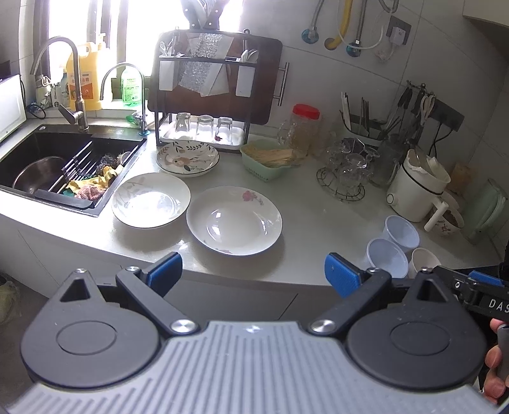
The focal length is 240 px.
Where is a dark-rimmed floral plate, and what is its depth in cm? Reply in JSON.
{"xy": [188, 158], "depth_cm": 70.2}
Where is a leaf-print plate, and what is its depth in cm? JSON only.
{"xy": [151, 198], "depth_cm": 55.4}
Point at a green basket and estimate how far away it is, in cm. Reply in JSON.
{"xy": [267, 159], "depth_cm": 66.1}
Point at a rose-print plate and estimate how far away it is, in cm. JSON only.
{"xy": [233, 219], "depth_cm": 54.4}
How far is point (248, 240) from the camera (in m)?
0.502
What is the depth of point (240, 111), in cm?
73.8
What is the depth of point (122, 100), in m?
0.822
